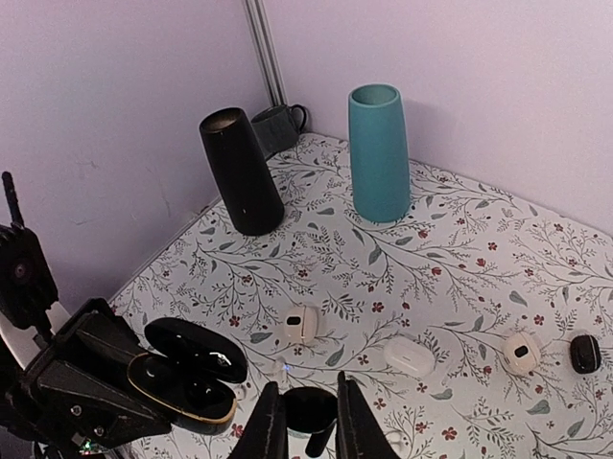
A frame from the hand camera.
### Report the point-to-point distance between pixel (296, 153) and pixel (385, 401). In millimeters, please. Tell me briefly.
The straight-line distance between pixel (296, 153) and pixel (385, 401) is 546 millimeters.

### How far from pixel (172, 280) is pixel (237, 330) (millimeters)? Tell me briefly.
From pixel (237, 330) to pixel (172, 280) it is 172 millimeters.

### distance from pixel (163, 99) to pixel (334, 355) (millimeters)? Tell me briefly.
Measured point to point, pixel (163, 99) and pixel (334, 355) are 535 millimeters apart.

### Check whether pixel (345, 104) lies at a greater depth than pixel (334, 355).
Yes

